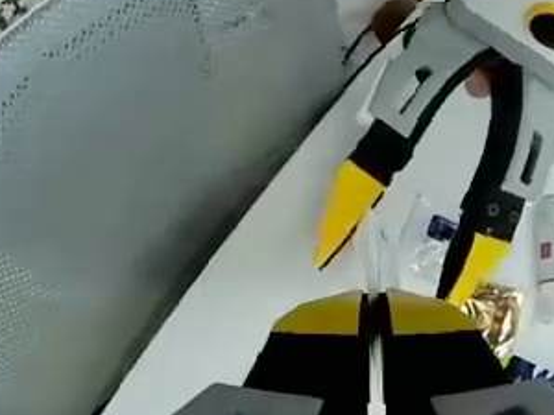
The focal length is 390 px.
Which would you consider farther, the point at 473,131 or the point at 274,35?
the point at 473,131

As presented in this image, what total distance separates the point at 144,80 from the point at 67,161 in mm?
69

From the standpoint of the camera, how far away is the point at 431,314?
0.094 meters

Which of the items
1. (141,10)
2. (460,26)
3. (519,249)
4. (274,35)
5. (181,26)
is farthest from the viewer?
(519,249)

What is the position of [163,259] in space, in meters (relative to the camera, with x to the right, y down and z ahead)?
(-0.097, 0.046, 0.322)

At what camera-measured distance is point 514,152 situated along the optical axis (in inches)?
6.13

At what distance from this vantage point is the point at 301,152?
31.6 centimetres

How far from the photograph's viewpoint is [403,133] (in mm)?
160

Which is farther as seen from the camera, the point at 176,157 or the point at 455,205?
the point at 455,205

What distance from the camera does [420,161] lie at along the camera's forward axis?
32.2 centimetres

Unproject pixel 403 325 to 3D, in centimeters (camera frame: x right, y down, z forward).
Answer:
(2.9, 3.0, 9.0)

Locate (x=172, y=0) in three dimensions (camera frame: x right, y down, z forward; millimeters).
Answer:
(-64, -109, 191)

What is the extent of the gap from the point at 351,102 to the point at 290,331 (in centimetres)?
27.3

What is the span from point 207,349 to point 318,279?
100 mm

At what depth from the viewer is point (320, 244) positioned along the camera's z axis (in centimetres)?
17.5

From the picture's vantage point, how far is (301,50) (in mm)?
280

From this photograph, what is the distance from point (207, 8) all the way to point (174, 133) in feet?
0.287

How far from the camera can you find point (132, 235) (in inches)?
11.27

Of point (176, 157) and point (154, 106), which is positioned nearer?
point (154, 106)

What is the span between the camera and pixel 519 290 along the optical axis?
0.297 metres

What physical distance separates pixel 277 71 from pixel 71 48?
0.517 feet

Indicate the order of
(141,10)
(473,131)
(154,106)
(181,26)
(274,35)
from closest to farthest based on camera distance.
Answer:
(141,10)
(181,26)
(154,106)
(274,35)
(473,131)

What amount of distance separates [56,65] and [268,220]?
18.6 centimetres
